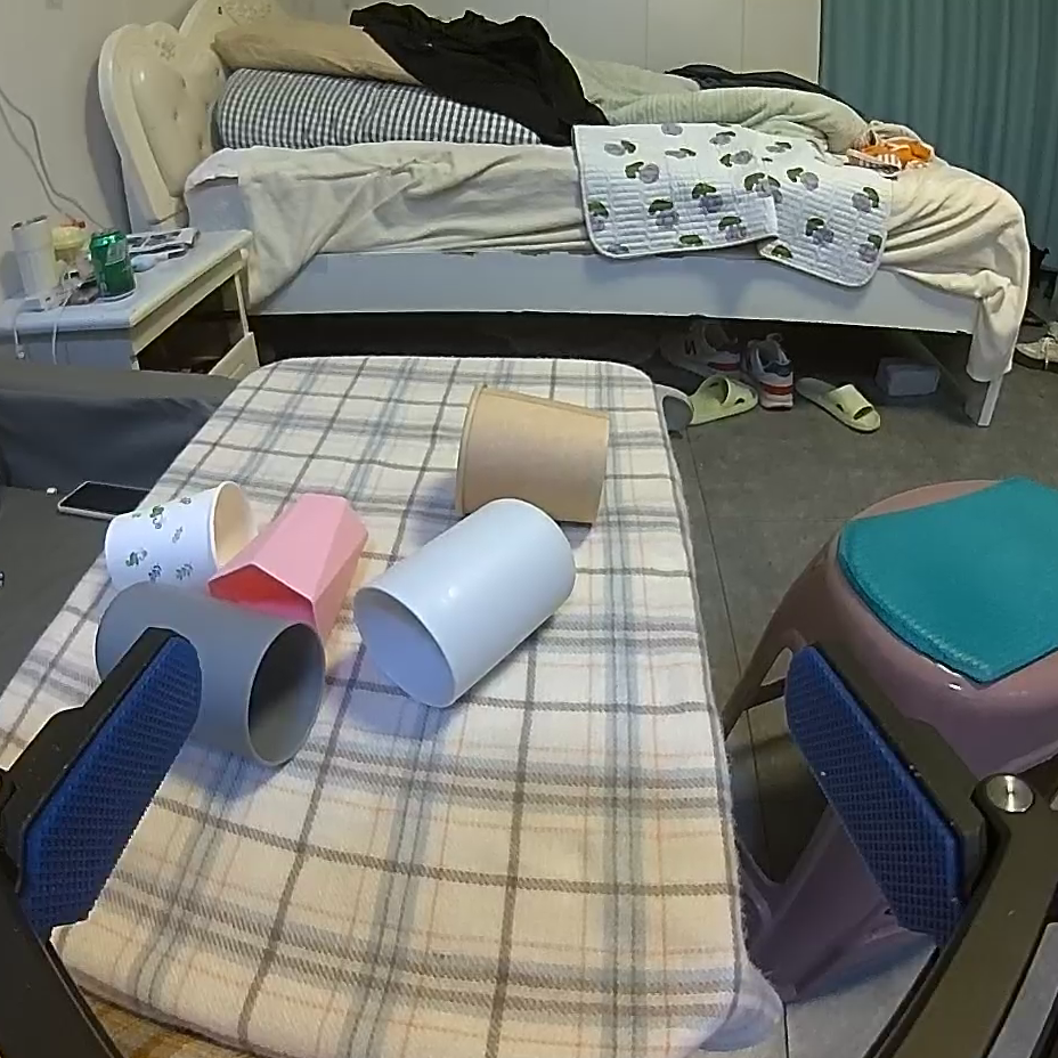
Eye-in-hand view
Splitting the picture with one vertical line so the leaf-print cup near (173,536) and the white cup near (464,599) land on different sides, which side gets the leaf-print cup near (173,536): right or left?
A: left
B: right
A

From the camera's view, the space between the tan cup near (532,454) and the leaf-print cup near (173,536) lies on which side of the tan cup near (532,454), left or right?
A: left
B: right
A

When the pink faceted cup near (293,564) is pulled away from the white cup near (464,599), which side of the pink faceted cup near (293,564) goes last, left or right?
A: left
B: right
B

